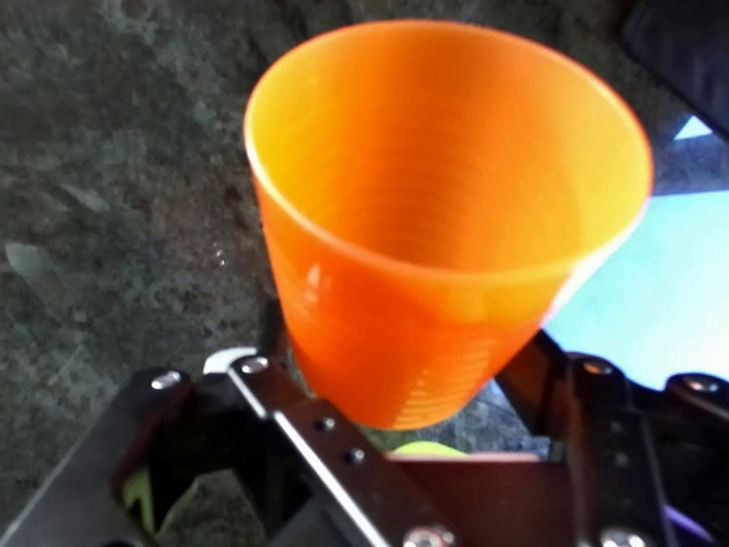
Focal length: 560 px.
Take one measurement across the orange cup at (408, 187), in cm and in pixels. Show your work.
Real size ~ 7.5 cm
Endpoints: (277, 61), (545, 319)
Apparent size = sqrt((545 - 277)**2 + (319 - 61)**2) = 372 px
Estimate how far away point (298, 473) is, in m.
0.089
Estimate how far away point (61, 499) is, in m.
0.086
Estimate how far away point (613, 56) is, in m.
0.301
